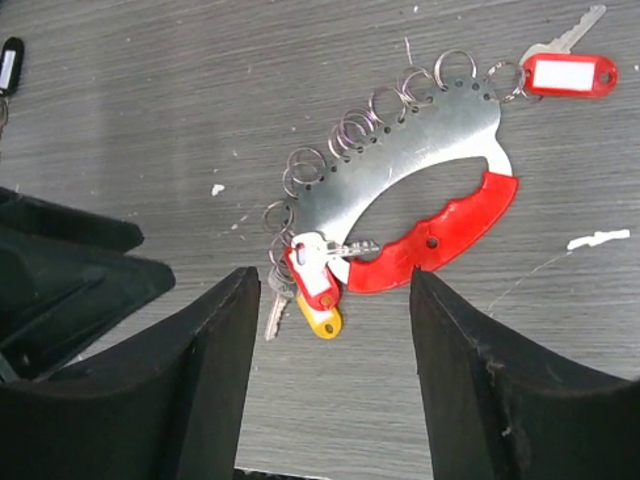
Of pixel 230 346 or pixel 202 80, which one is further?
pixel 202 80

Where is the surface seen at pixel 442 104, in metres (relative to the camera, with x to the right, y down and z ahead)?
(0.071, -0.079, 0.293)

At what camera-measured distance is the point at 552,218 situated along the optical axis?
0.276 metres

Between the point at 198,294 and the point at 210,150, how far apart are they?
99 mm

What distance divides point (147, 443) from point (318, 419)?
281 mm

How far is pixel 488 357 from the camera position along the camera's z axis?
0.270ft

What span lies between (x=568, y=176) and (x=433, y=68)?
0.319 feet

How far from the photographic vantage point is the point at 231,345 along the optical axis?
0.377 ft

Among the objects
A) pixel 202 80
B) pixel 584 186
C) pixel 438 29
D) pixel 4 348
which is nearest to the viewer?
pixel 4 348

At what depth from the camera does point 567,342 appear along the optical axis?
10.91 inches

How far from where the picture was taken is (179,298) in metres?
0.366

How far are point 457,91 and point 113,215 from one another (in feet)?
0.843

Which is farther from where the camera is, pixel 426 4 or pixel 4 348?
pixel 426 4

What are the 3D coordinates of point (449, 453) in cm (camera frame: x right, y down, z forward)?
(2.4, 4.0, 9.7)

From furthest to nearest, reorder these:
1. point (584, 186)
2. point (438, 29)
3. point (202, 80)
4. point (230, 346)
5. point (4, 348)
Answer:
point (202, 80) → point (438, 29) → point (584, 186) → point (4, 348) → point (230, 346)

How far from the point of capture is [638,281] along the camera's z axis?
26.3 cm

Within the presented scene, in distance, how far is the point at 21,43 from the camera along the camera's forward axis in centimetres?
40.3

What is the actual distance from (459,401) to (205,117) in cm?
30.2

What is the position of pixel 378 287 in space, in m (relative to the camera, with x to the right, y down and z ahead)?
(0.035, 0.028, 0.309)

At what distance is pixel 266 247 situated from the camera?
1.112 feet

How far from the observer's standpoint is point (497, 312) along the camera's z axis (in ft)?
0.949

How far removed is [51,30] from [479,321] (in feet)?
1.367

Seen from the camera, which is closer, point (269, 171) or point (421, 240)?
point (421, 240)
